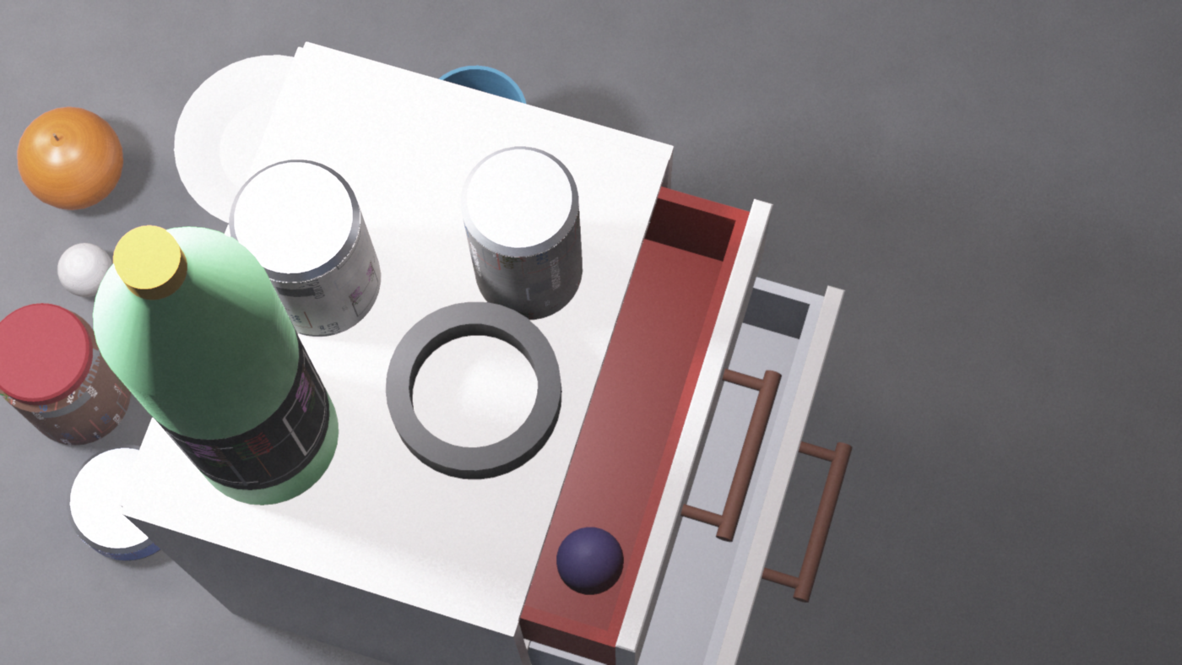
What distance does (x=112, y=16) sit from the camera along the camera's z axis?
1663 mm

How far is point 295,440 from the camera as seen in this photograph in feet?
3.57

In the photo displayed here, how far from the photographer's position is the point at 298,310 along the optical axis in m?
1.15

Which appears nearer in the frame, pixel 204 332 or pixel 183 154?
pixel 204 332

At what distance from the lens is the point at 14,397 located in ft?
4.71

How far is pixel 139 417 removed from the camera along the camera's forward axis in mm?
1557

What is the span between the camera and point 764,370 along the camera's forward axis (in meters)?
1.43

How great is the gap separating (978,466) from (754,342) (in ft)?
0.75

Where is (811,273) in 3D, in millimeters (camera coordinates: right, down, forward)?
(177, -47, 1585)

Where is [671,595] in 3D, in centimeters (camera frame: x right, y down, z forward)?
(5.6, 18.3, 138.0)

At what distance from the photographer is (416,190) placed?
1.23m

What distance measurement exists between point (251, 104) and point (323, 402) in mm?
572

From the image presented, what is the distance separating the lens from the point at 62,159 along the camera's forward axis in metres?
1.54

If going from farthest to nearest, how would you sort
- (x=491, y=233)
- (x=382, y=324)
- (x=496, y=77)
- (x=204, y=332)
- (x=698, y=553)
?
1. (x=496, y=77)
2. (x=698, y=553)
3. (x=382, y=324)
4. (x=491, y=233)
5. (x=204, y=332)

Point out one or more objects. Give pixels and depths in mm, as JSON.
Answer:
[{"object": "ball", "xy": [84, 269], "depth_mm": 1551}, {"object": "jar", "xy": [59, 375], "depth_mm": 1439}]

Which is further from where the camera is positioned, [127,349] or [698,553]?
[698,553]

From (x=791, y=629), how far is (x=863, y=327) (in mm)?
248

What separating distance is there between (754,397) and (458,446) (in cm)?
33.1
